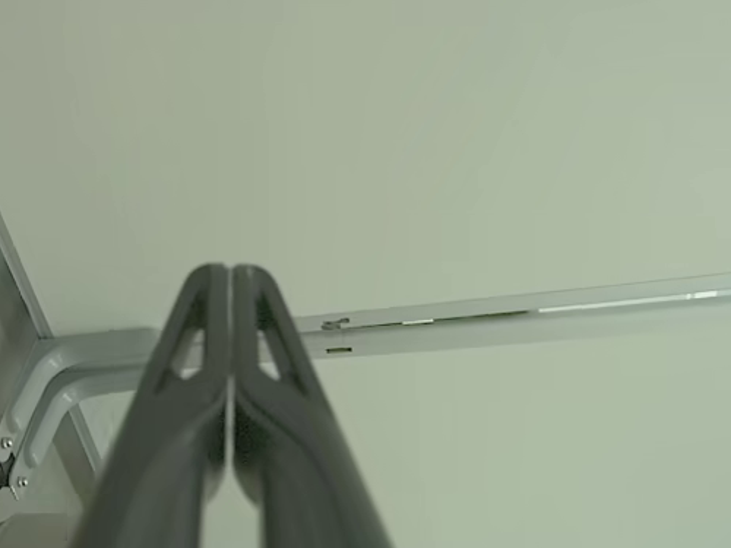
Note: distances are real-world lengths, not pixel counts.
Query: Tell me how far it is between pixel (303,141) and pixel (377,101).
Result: about 9.3 centimeters
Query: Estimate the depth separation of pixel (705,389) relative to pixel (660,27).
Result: about 29.4 centimeters
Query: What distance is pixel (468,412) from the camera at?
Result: about 107.4 centimeters
